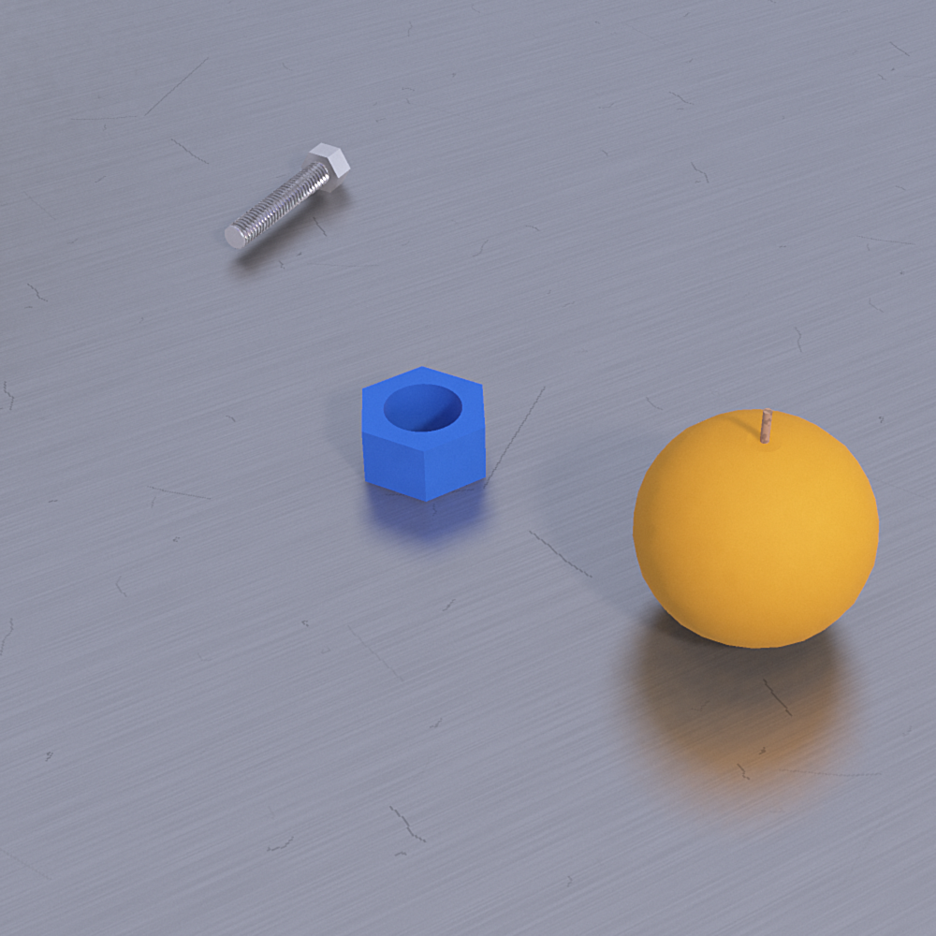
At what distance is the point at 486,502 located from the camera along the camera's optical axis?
558mm

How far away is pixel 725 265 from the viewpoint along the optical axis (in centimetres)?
66.0

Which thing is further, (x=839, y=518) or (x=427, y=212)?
(x=427, y=212)

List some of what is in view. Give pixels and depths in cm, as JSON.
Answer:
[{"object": "bolt", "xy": [312, 178], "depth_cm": 69.3}]

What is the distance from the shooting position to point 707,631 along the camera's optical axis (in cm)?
48.7

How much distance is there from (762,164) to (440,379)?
0.699 feet

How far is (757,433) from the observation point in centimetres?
48.1

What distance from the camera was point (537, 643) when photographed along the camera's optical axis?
1.671 feet

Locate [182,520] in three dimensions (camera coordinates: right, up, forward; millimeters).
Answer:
(-89, -16, 553)

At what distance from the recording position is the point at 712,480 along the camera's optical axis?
1.552 ft

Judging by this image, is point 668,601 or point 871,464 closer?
point 668,601

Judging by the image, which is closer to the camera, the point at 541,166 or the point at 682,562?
the point at 682,562

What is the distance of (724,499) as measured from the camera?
469 mm

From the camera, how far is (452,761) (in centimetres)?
47.6

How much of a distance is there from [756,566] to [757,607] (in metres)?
0.012

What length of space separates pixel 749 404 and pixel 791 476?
126 mm

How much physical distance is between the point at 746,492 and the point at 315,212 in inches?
11.08

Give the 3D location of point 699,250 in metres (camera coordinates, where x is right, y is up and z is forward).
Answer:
(0.087, 0.082, 0.668)
